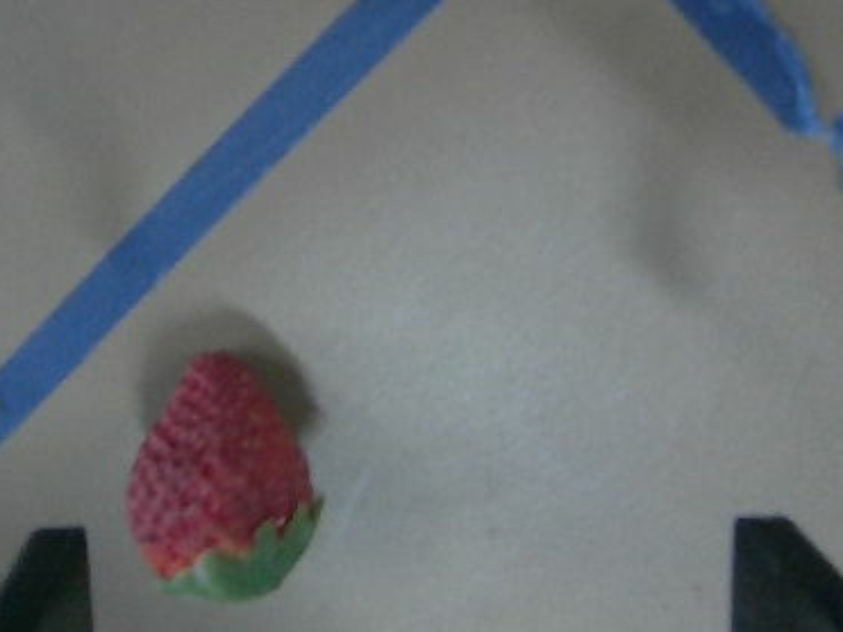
What left-right and up-down translation of the end effector aligns it with the strawberry at 221,499, leaving depth alone, in inches? 1.1 in left, then 0.2 in up
